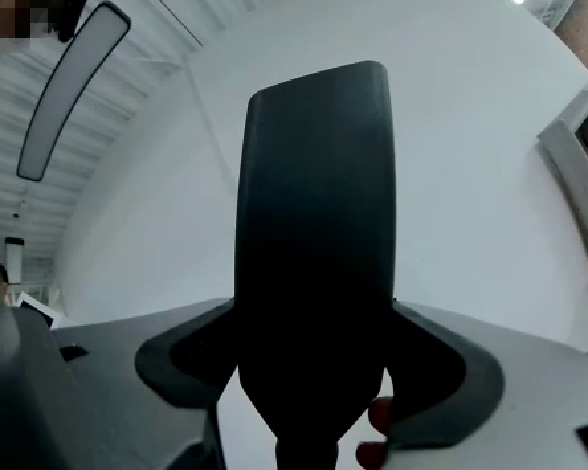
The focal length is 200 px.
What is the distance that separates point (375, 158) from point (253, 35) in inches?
50.92

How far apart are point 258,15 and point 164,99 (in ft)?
2.62

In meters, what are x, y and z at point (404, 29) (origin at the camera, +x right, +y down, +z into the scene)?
(0.475, -0.885, 0.510)

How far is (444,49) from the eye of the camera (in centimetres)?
46.2

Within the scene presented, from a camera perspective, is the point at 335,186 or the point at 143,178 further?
the point at 143,178

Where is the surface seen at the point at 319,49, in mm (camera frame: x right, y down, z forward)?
(98, -810, 644)

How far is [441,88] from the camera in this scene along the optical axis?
48.9 cm

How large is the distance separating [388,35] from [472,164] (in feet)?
2.20

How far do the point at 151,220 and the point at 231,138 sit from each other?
61.3cm

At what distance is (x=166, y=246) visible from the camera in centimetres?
90.4

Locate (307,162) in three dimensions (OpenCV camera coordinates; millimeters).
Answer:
(6, -32, 84)

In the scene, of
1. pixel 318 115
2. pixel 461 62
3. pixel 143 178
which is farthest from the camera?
pixel 143 178

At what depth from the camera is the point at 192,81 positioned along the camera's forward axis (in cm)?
90.0

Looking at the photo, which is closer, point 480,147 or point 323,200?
point 323,200

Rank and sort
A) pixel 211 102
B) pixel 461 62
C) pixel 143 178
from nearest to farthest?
1. pixel 461 62
2. pixel 211 102
3. pixel 143 178

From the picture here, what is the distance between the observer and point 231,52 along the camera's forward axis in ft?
2.67

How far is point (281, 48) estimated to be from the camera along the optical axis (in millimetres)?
708

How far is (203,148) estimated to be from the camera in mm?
834

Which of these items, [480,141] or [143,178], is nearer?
[480,141]

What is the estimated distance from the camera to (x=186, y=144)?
34.51 inches

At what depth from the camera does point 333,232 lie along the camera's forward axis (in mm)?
87

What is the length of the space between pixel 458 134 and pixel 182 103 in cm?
134.8

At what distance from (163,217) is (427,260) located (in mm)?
1126
